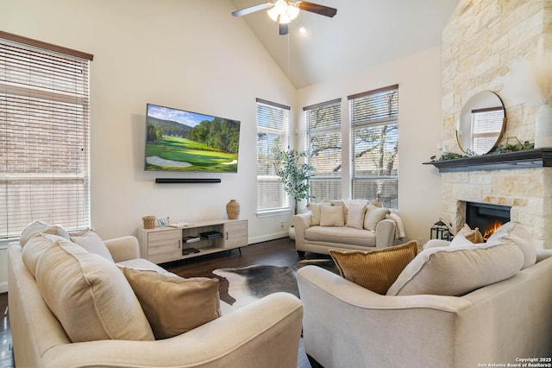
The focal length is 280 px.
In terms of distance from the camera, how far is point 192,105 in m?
4.33

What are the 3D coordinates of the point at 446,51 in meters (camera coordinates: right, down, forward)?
(2.31, -1.80, 3.79)

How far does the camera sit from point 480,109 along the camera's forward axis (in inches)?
128

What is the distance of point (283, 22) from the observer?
3096 millimetres

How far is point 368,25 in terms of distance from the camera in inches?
167

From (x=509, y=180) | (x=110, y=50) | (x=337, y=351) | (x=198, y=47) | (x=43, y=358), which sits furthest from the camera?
(x=198, y=47)

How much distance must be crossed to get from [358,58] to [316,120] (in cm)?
140

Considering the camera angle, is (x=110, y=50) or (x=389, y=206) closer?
(x=110, y=50)

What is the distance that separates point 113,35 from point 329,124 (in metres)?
3.73

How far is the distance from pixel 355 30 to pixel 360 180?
8.06ft

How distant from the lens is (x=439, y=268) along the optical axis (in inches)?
46.3

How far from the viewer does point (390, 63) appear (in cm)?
454

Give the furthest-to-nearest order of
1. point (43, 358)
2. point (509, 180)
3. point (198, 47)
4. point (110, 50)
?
point (198, 47) → point (110, 50) → point (509, 180) → point (43, 358)

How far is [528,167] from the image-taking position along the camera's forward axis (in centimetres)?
269

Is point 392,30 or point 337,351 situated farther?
point 392,30

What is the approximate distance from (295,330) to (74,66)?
3.83 m

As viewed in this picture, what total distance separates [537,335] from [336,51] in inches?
179

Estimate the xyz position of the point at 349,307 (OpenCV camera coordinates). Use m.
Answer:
(0.36, 0.59, 1.35)

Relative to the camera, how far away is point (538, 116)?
256 cm

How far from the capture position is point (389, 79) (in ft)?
15.0

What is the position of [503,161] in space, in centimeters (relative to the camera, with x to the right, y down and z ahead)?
(232, -23, 285)

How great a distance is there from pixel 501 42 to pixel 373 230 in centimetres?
264

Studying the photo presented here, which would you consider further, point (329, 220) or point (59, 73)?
point (329, 220)
